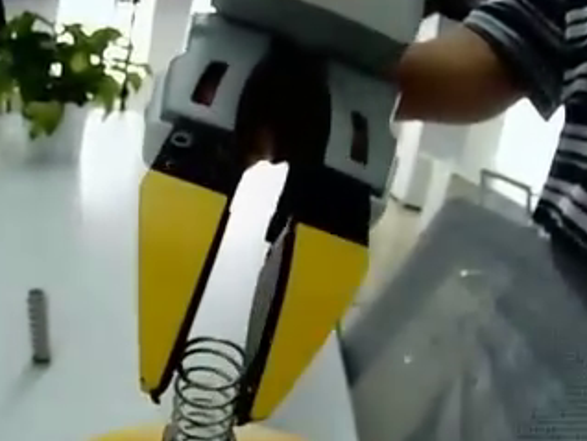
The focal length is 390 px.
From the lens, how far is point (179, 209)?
82 millimetres

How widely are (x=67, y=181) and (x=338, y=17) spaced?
2.043 ft

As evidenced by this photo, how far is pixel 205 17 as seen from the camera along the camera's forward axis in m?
0.129

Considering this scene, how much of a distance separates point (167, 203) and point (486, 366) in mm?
259

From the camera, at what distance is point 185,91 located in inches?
4.12

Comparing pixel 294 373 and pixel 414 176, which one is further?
pixel 414 176

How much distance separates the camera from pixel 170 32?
429.8 centimetres

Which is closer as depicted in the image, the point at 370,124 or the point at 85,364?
the point at 370,124

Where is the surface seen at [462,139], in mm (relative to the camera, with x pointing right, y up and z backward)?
(1901, 893, -3989)

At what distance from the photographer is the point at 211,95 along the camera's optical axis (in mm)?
109

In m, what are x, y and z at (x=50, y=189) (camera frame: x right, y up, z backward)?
(-0.390, 0.057, -0.545)

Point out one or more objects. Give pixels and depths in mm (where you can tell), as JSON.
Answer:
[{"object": "small steel spring", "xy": [203, 410]}, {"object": "potted plant", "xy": [56, 69], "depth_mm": 634}, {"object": "striped sleeve", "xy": [517, 21]}]

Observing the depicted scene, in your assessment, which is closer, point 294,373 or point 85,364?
point 294,373

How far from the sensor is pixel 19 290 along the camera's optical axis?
27.9 cm

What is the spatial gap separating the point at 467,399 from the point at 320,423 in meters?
0.109

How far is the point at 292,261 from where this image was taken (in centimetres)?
8.7

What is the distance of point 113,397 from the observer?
0.688 feet

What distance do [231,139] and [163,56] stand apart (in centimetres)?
496.7
